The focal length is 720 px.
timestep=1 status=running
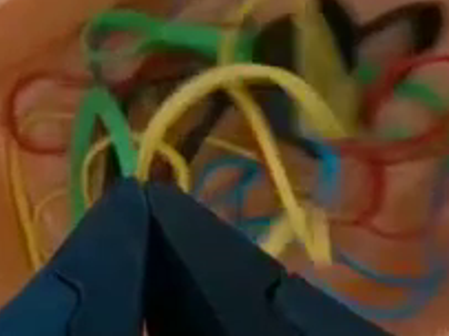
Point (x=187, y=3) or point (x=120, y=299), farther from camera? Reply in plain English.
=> Farther: point (x=187, y=3)
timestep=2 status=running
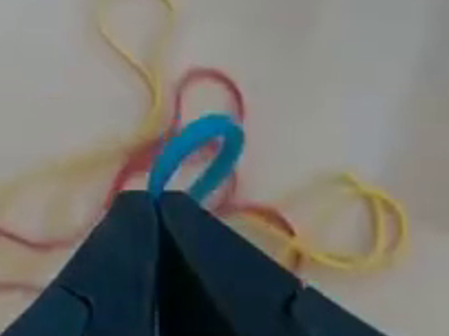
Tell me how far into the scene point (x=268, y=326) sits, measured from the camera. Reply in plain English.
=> Roughly 6.9 centimetres.
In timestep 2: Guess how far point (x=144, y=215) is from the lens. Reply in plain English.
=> Looks like 9.6 centimetres.
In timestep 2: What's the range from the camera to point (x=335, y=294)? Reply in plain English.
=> About 30.0 centimetres.
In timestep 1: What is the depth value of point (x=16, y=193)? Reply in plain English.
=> Point (x=16, y=193) sits about 24.5 centimetres away.
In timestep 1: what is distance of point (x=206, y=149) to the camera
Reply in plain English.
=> It's 23.9 centimetres away.
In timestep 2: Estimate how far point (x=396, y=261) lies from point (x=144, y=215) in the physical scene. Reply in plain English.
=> It's about 22.7 centimetres.
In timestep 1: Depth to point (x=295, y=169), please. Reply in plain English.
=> 24.4 centimetres or so.
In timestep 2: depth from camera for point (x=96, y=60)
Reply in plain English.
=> 30.5 centimetres, roughly.
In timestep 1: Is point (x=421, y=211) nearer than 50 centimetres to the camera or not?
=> yes
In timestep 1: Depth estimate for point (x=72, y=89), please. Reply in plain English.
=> Point (x=72, y=89) sits about 23.9 centimetres away.
